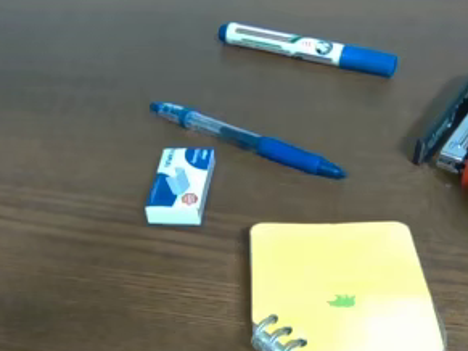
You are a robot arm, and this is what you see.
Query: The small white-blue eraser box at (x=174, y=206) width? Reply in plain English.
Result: I'd estimate 3 cm.
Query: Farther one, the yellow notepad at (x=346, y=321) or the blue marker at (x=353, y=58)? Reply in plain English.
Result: The blue marker is further.
